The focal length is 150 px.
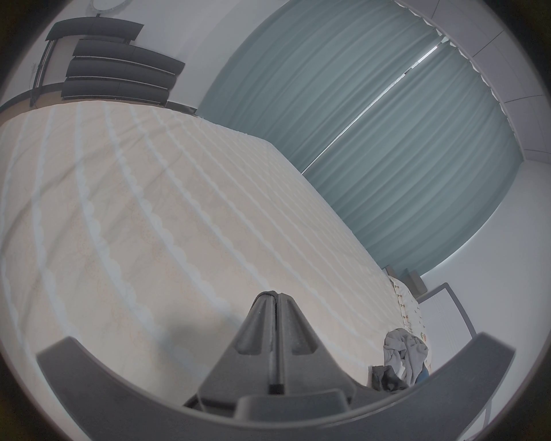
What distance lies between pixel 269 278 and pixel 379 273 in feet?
3.379

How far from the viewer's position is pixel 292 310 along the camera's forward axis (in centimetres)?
7.4

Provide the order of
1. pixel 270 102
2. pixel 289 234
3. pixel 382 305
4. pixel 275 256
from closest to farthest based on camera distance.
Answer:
1. pixel 275 256
2. pixel 289 234
3. pixel 382 305
4. pixel 270 102

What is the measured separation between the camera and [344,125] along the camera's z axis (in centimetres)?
108.5

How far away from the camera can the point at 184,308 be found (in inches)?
5.26

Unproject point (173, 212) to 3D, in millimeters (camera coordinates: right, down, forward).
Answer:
(-152, -12, 196)

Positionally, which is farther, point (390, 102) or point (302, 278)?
point (390, 102)

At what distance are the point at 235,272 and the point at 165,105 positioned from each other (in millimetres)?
2190

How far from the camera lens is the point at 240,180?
0.389 m

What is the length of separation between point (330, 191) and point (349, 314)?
3.819 feet

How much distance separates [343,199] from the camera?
1294 mm

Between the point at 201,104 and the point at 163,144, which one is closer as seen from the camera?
the point at 163,144

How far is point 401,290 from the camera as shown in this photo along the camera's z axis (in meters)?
0.874

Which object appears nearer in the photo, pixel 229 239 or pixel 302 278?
pixel 229 239

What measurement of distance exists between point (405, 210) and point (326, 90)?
1.299m

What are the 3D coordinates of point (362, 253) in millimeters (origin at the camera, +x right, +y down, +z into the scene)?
(549, 212, 840)

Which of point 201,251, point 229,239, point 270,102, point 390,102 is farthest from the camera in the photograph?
point 270,102

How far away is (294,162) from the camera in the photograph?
1367 millimetres

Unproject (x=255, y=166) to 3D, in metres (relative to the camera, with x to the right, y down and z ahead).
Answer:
(-0.072, -0.198, 0.534)

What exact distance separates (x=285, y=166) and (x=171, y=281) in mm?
864

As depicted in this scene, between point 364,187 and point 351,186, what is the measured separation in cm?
11.5

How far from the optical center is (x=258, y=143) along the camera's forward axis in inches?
32.29

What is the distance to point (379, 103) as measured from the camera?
2.934 feet
